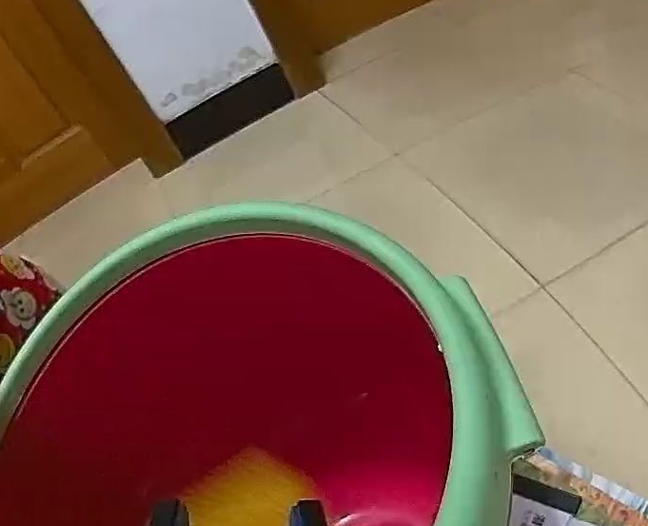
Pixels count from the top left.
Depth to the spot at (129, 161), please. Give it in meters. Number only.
1.715
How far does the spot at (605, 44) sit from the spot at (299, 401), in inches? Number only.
55.2
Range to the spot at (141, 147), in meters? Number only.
1.509
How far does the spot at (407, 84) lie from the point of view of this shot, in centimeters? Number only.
145.2
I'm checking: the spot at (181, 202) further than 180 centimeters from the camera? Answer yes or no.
no
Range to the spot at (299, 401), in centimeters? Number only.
32.0
